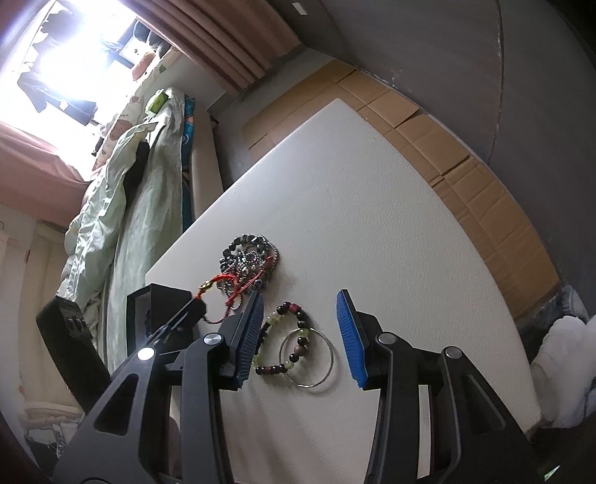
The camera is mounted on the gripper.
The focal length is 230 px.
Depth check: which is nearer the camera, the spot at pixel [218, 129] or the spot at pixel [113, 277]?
spot at pixel [113, 277]
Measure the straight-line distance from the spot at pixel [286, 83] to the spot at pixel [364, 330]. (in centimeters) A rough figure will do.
141
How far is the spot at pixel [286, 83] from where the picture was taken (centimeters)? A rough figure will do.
112
